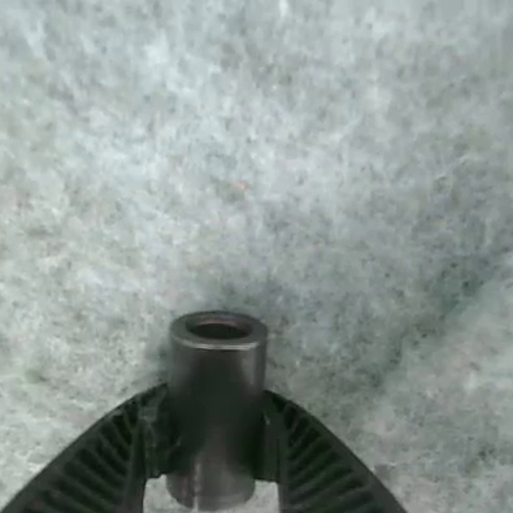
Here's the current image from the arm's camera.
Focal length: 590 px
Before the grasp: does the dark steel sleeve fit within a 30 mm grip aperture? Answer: yes
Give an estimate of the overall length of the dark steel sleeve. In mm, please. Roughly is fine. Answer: 37 mm
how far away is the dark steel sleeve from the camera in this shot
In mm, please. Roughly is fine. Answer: 101 mm
